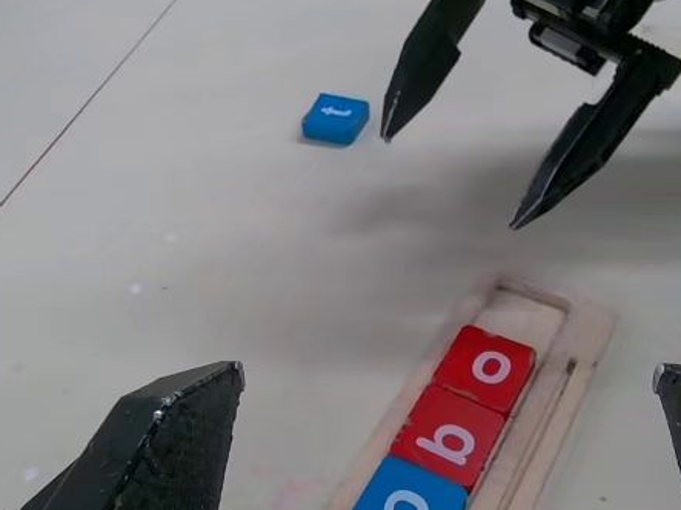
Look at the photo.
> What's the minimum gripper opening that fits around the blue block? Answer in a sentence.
A gripper closing on the blue block needs an opening of about 3.2 cm.
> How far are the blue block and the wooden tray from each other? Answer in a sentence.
As the crow flies, the blue block to the wooden tray is 18.0 cm.
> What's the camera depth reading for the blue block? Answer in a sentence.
The distance between the lens and the blue block is 31.8 cm.
